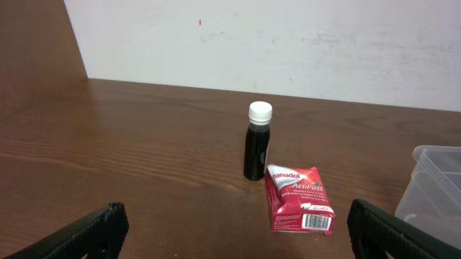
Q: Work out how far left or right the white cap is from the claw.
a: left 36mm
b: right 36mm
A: b
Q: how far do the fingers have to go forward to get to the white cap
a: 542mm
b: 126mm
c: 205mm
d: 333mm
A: c
